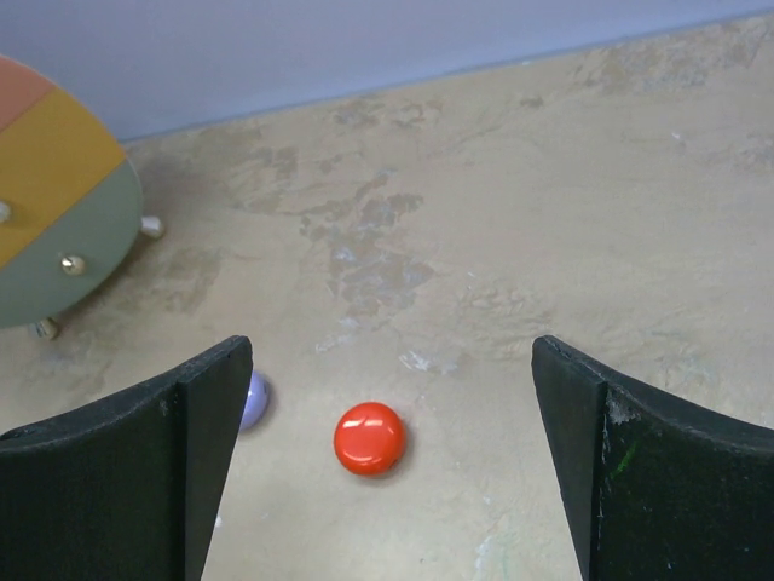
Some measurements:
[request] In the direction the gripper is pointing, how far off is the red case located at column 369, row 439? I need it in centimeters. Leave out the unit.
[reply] 4.0
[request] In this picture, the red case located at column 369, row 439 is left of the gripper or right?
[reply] left
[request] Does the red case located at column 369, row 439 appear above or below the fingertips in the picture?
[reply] below
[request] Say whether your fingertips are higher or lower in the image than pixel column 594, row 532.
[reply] higher
